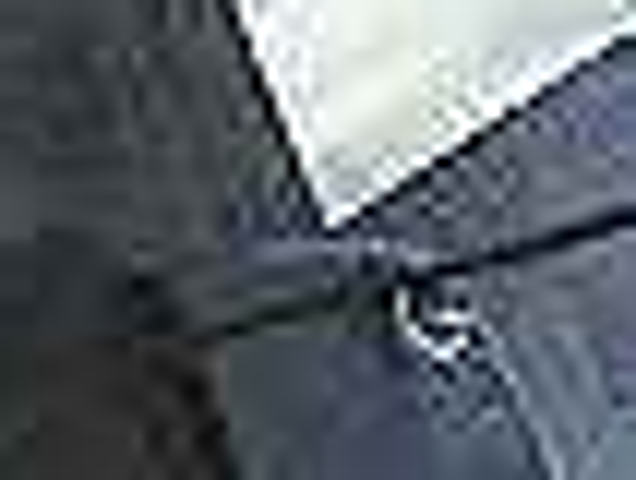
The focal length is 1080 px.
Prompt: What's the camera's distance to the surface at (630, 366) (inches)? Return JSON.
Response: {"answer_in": 51.1}

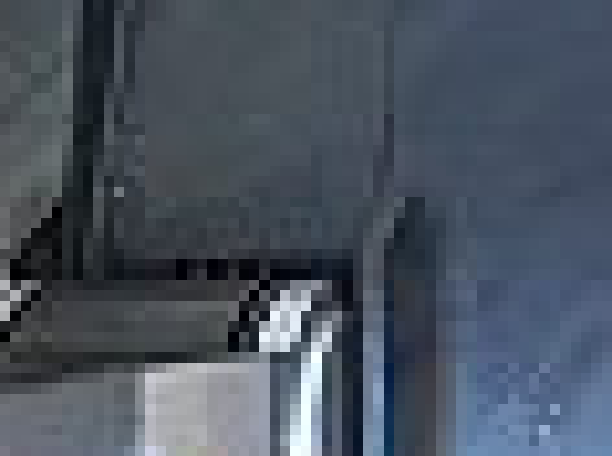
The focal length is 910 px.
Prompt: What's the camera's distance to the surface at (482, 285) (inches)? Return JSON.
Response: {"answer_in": 17.3}

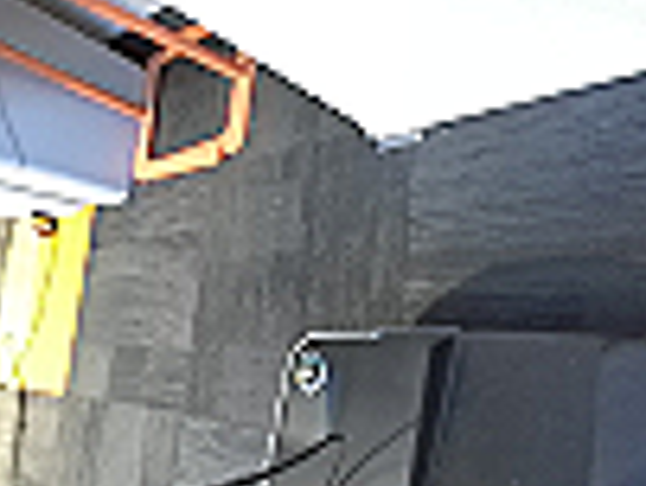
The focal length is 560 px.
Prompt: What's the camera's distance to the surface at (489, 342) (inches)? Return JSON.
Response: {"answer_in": 26.5}

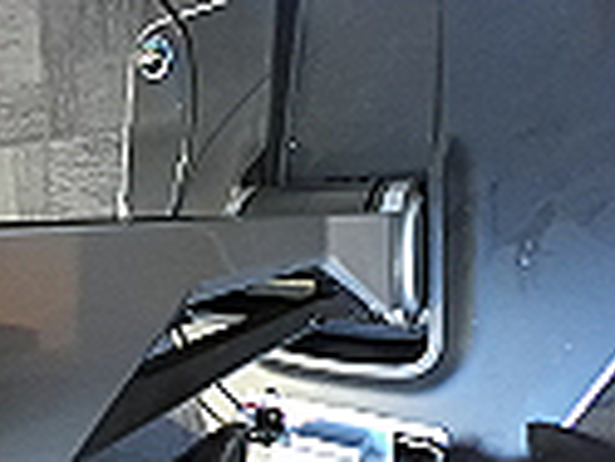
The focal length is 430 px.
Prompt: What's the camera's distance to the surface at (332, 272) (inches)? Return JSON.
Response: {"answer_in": 10.9}

